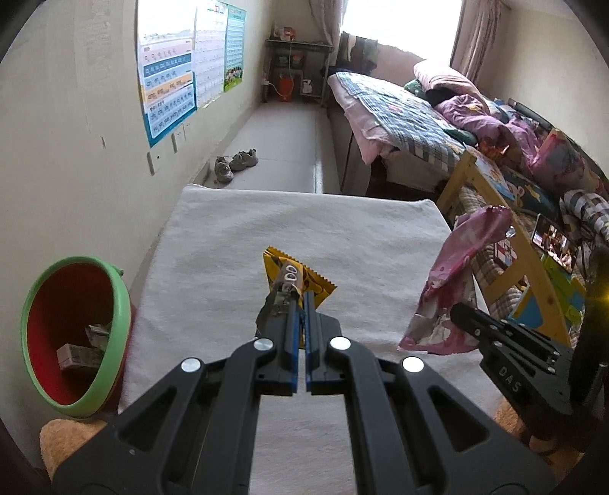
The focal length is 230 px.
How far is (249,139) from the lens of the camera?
1.521 meters

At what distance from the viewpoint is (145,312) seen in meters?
0.237

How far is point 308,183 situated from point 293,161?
0.242 meters

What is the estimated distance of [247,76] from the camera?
4.946ft

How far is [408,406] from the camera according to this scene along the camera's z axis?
0.052m

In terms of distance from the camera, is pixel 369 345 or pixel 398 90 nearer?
pixel 369 345

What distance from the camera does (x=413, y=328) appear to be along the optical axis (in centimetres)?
17.7

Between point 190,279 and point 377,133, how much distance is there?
659 mm

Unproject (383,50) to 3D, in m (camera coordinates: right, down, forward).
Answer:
(0.944, -2.228, 1.974)

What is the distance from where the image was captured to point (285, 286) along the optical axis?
122mm

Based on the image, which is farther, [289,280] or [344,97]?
[344,97]

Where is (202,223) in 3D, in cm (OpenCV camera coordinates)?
(-16.2, -2.5, 34.9)

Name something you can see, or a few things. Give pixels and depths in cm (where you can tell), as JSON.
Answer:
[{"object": "white cloth", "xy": [343, 248], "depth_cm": 35.5}, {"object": "red bin", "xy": [72, 331]}, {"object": "yellow wrapper", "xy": [301, 280], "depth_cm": 13.1}]

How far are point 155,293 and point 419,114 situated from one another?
1.309 meters

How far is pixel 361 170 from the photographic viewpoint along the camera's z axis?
797 mm

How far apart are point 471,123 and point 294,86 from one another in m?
1.962

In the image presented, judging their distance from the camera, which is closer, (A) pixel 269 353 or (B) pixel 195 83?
(A) pixel 269 353

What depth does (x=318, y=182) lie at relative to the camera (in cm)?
124.0
